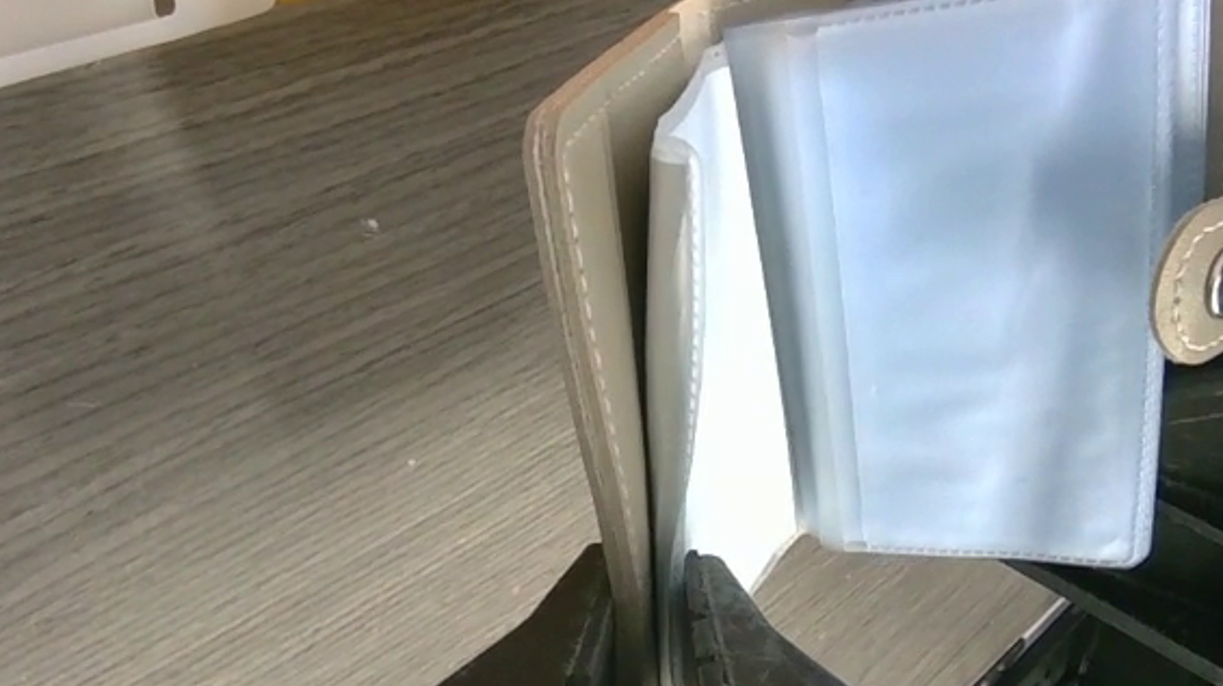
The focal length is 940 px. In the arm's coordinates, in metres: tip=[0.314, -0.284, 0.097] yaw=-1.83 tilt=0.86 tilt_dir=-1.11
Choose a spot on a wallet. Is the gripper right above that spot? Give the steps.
Wallet: at (916, 204)
Spot straight below the gripper: (407, 432)
Gap right in the picture ≈ 0.038 m
Gap up in the picture ≈ 0.053 m
Picture right, in the arm's axes = (cos(yaw), sin(yaw)) = (cos(-1.83), sin(-1.83)) = (-0.256, -0.967)
Picture up, in the arm's axes = (-sin(yaw), cos(yaw)) = (0.967, -0.256)
Move = gap right × picture right + gap up × picture up = 0.038 × (-0.256, -0.967) + 0.053 × (0.967, -0.256) = (0.042, -0.050) m
Goal = tip + move = (0.314, -0.284) + (0.042, -0.050) = (0.356, -0.334) m
Length of the move = √(0.042² + (-0.050)²) = 0.065 m
Lined up (within 0.02 m)? 0.065 ≥ 0.02, so no
